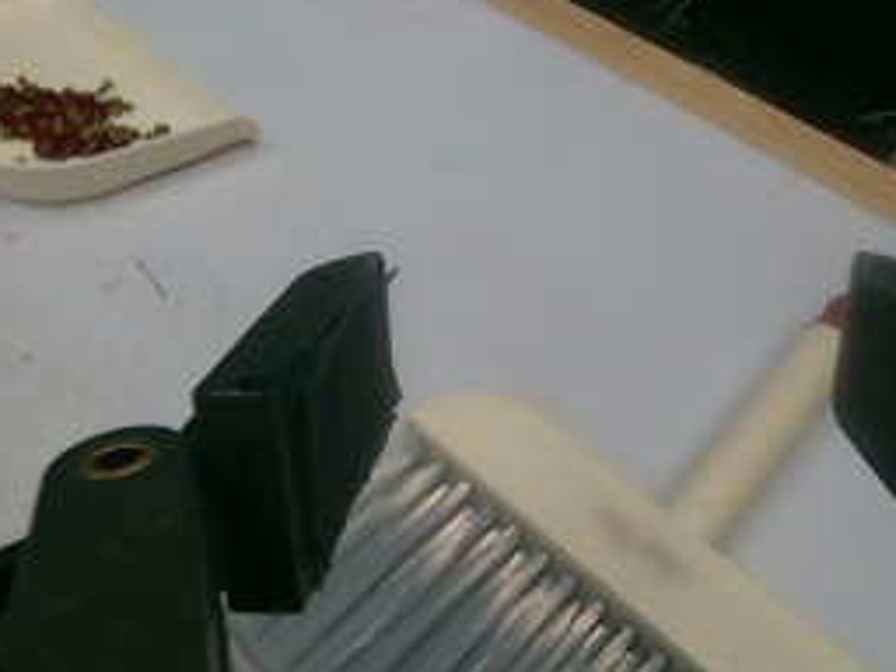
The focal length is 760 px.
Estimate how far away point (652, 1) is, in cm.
189.7
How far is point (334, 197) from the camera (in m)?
0.322
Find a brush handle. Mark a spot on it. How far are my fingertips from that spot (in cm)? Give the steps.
Where the fingertips would meet: pixel (615, 327), depth ≈ 11.2 cm
Brush handle: pixel (722, 484), depth ≈ 23.5 cm
Forward = object depth − fingertip depth = 23.5 − 11.2 = 12.3 cm
Right of the fingertips ≈ 4.3 cm
Down from the fingertips ≈ 5.6 cm
Total distance = √(forward² + right² + down²) = √(12.3² + 4.3² + 5.6²) = 14.2 cm
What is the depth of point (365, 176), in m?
0.336
